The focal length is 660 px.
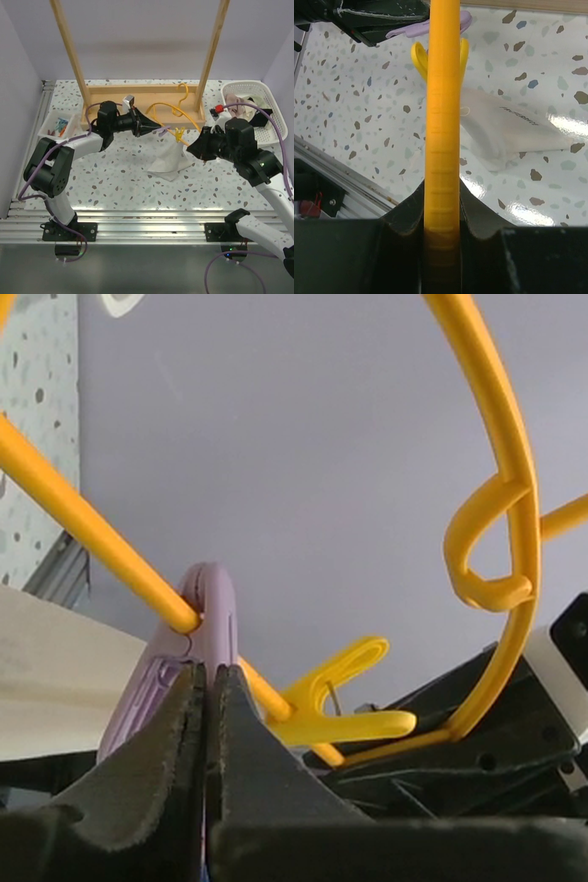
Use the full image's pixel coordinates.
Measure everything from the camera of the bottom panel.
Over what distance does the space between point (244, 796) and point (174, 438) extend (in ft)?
2.23

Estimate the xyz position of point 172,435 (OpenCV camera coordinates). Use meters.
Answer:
(-0.135, -0.168, 0.714)

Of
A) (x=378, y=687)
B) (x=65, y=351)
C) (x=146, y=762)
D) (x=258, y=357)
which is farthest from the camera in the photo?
(x=378, y=687)

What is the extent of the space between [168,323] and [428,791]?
527 millimetres

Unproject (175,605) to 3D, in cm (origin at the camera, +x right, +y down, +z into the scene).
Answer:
(-2.6, 0.4, 14.2)

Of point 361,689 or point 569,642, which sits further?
point 361,689

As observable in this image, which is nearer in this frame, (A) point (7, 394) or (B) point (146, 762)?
(B) point (146, 762)

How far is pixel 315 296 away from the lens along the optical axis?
636 mm

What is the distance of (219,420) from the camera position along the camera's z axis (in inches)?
27.71

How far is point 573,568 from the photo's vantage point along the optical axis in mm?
775

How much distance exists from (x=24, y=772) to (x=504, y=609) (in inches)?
18.52

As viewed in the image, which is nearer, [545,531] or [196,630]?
[196,630]

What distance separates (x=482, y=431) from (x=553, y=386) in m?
0.08

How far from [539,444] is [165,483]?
40.8 centimetres

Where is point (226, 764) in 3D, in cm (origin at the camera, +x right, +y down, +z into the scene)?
(-0.9, 2.3, 8.8)

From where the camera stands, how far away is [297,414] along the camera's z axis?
0.70 metres

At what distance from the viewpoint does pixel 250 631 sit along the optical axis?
855 millimetres

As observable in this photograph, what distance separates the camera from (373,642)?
0.23 metres

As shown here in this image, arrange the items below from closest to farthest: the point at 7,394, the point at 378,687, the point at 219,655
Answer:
the point at 219,655 < the point at 7,394 < the point at 378,687

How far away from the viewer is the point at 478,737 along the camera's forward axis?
0.32 m

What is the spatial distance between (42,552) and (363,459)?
352mm

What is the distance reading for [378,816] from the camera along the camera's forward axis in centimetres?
31.6

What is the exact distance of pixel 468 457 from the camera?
722 mm
